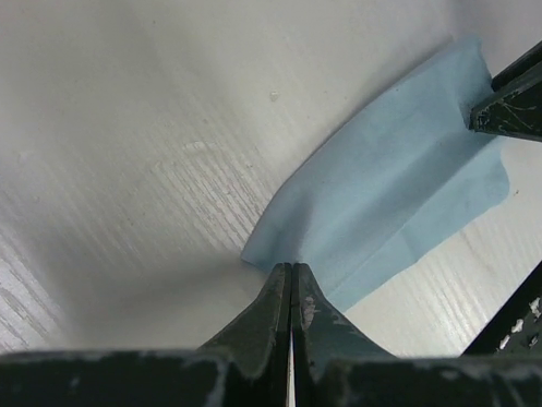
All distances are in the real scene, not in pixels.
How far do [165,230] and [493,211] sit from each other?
6.21 inches

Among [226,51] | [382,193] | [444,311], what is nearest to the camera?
[226,51]

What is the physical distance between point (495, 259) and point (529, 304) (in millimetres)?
39

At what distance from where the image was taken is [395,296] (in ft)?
0.592

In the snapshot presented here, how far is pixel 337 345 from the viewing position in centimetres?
7.8

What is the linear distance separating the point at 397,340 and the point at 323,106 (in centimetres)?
10.6

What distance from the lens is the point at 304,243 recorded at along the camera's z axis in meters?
0.156

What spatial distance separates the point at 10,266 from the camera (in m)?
0.123

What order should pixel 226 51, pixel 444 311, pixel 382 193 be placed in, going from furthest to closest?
pixel 444 311
pixel 382 193
pixel 226 51

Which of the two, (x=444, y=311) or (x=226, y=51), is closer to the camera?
(x=226, y=51)

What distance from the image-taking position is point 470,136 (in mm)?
186

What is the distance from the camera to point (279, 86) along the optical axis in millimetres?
155

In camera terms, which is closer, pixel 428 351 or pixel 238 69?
pixel 238 69

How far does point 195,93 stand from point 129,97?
2.1 centimetres

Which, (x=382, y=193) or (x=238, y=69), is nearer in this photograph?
(x=238, y=69)

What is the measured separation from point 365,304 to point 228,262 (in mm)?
64

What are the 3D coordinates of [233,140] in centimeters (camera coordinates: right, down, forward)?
(-1.3, -2.2, 14.9)

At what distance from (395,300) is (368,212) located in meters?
0.043

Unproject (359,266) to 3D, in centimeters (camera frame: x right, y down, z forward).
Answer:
(3.5, 2.5, 16.8)

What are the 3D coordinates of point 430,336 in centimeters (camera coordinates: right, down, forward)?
(7.4, 6.2, 19.0)

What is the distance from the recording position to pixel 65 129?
12.8 centimetres

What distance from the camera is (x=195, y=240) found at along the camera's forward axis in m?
0.145

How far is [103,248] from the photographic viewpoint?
0.133 metres
